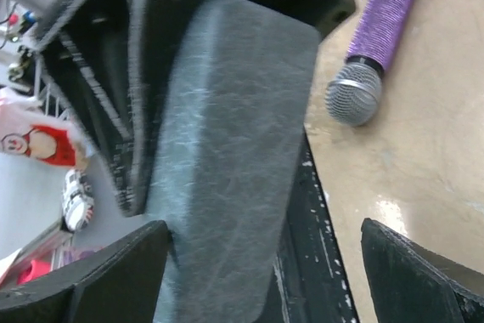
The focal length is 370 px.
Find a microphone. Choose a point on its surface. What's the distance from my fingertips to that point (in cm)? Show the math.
Where the fingertips would meet: at (262, 249), depth ≈ 14.8 cm
Microphone: at (360, 93), depth ≈ 32.5 cm
Ahead = object depth − fingertip depth = 32.5 − 14.8 = 17.7 cm
Right of the fingertips ≈ 8.4 cm
Down from the fingertips ≈ -10.5 cm
Total distance = √(ahead² + right² + down²) = √(17.7² + 8.4² + (-10.5)²) = 22.2 cm
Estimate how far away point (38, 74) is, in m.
1.182
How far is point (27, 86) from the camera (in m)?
1.330
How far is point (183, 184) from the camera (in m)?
0.144
